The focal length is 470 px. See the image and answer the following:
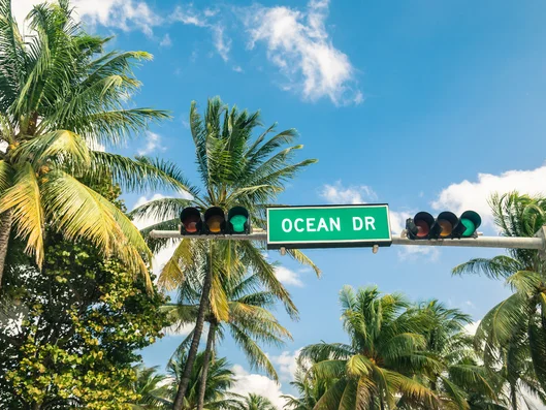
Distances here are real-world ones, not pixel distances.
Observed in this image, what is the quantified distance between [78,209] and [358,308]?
14268 millimetres

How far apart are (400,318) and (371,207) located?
15.9 meters

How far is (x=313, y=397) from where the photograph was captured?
30814 millimetres

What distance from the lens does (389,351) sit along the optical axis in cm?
1927

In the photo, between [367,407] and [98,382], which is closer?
[98,382]

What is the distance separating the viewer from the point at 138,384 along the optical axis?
33497mm

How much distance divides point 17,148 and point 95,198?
241 centimetres

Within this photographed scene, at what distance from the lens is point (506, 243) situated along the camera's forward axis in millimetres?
5821

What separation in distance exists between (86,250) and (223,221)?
9.67 metres

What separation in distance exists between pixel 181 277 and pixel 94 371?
3.76 meters

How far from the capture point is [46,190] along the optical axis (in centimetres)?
1161

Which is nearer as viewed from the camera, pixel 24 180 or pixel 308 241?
pixel 308 241

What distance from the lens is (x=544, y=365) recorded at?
1615cm

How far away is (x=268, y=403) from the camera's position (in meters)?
41.7

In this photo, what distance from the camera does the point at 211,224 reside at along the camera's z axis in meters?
5.55

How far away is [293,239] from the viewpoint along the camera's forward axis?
566 centimetres

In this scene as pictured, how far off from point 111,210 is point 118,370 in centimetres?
505

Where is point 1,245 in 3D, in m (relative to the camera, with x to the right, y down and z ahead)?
(-6.37, 0.95, 11.17)

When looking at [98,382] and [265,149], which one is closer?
[98,382]

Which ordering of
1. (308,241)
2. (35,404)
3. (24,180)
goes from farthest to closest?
(35,404) → (24,180) → (308,241)

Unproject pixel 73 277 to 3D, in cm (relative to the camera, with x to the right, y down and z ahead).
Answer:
(-604, 219, 1438)

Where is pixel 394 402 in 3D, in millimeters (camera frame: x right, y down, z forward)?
(4612, 7462, 17713)

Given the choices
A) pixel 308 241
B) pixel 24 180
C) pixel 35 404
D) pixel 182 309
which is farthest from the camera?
pixel 182 309
